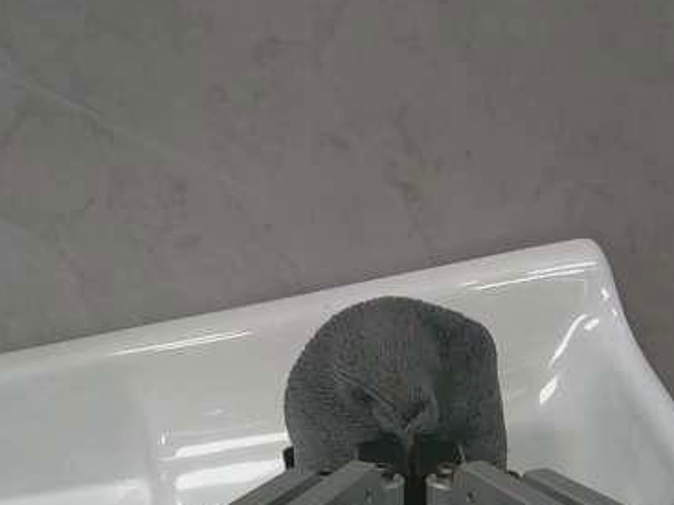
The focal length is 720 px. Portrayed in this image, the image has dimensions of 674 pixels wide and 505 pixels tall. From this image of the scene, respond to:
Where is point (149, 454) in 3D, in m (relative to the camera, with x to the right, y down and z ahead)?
(-0.089, 0.097, 0.341)

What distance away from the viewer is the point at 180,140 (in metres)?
0.326

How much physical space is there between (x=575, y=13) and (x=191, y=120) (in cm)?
17.3

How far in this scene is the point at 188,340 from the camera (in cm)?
34.1

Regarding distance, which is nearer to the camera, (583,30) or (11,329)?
(583,30)

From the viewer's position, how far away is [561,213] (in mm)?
341

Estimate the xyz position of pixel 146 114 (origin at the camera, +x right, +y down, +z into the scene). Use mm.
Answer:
(-84, -60, 322)

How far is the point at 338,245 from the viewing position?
34.5 centimetres

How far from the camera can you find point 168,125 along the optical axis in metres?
0.324

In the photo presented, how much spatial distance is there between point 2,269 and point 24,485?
10.8 cm

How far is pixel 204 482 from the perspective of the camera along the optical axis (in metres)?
0.321

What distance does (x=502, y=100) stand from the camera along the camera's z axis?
0.320 meters

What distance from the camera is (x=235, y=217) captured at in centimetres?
34.0

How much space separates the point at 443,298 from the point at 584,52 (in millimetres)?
125

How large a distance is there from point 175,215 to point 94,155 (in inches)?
1.74

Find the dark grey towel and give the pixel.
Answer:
(392, 390)
